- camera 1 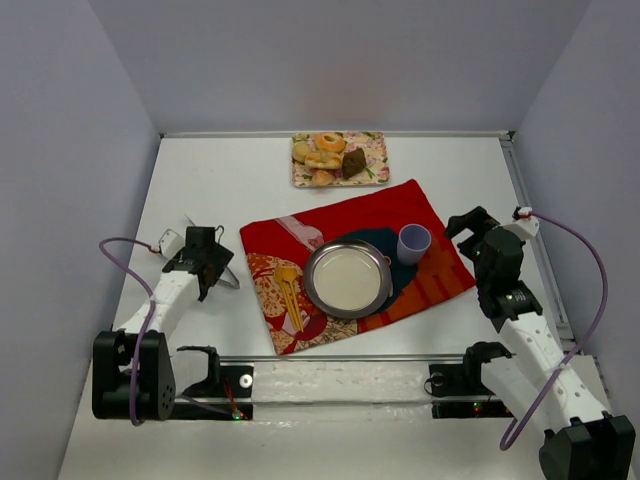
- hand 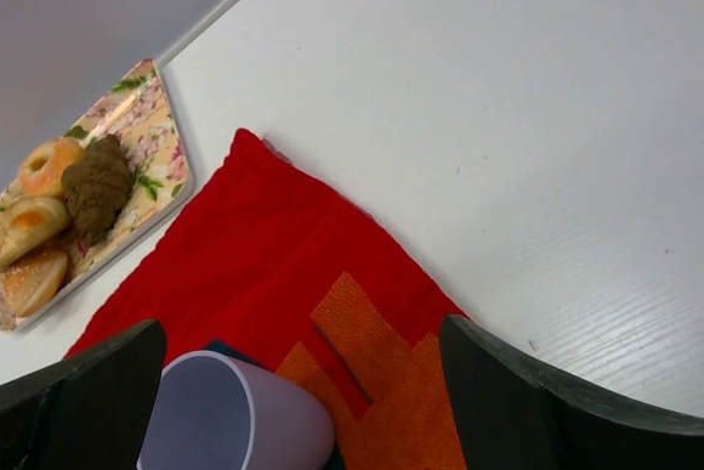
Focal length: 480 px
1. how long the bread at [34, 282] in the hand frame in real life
I'd put the bread at [34, 282] in the hand frame at 7.4 cm.
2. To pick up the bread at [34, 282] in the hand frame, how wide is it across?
5.0 cm or so.
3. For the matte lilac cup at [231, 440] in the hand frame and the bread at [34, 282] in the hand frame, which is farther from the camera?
The bread, I'd say.
